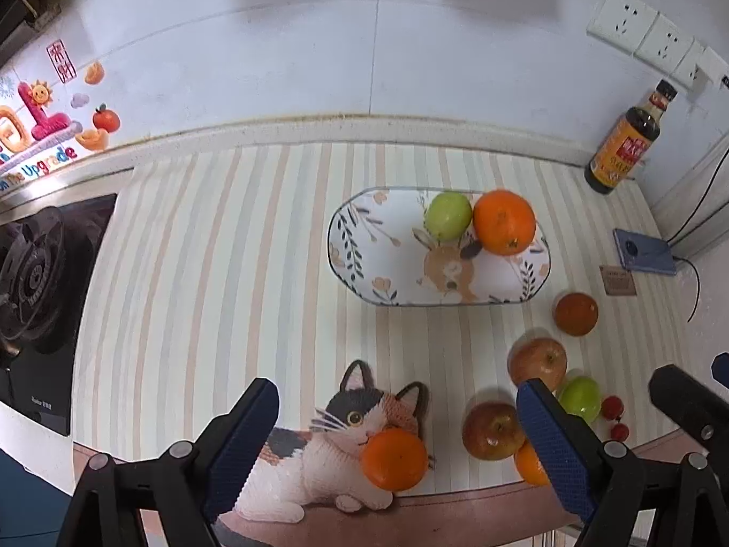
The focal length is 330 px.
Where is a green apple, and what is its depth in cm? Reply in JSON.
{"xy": [448, 215], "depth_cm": 36.1}
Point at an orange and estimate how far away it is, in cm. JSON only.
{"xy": [394, 460], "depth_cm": 26.7}
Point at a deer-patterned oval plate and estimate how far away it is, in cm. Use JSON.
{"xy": [382, 255], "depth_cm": 38.7}
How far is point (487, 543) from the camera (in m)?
0.275
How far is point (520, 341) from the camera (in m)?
0.371
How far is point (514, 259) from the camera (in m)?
0.403
